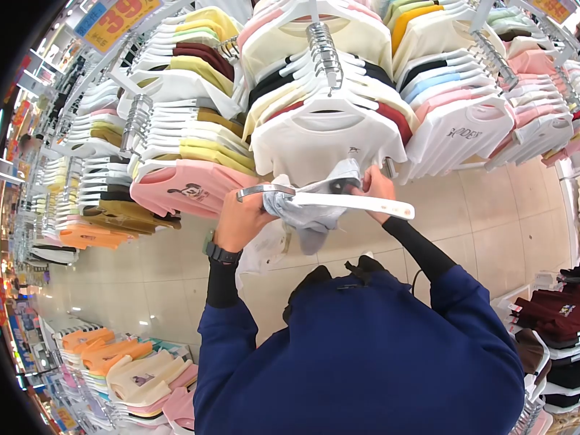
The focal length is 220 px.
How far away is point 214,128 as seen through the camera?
0.64 m

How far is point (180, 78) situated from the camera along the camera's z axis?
50.7 centimetres

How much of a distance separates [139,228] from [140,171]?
0.74 meters

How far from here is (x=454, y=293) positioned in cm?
31.6

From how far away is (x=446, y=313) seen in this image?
291 mm

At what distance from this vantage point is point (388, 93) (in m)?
0.49

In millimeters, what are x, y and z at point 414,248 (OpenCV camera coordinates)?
(254, 62, 403)

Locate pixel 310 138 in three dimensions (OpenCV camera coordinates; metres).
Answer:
(0.052, -0.218, 0.585)

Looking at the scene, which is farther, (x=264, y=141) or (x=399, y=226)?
(x=264, y=141)

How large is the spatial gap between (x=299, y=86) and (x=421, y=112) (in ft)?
1.17

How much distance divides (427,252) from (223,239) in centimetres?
38.9

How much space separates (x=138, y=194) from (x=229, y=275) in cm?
59.5

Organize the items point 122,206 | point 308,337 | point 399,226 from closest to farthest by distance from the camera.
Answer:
point 308,337 → point 399,226 → point 122,206

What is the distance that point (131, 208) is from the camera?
0.82 meters

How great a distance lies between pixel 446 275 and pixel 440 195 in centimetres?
151.4

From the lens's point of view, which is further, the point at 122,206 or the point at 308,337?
the point at 122,206

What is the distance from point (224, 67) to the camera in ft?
2.11

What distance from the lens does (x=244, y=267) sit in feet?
1.43

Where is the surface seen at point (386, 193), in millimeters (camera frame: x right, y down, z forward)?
(190, -49, 409)

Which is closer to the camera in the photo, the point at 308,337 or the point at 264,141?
the point at 308,337

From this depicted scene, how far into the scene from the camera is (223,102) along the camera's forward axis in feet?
2.13

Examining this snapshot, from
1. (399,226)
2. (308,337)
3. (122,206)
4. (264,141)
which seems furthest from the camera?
(122,206)

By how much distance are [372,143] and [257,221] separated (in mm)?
465
